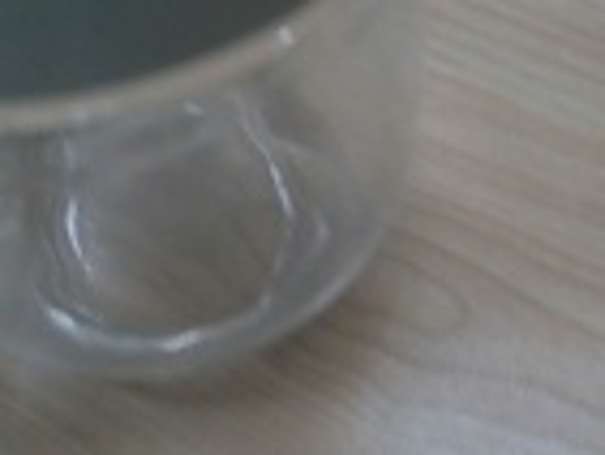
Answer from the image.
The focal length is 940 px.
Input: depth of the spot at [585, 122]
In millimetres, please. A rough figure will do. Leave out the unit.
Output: 169
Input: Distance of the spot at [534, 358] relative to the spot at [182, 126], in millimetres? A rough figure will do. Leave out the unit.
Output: 77
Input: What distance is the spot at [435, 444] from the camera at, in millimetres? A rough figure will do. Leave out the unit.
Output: 134
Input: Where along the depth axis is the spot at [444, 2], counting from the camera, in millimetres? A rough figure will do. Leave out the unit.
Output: 190
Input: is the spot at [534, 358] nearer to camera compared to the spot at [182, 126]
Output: Yes
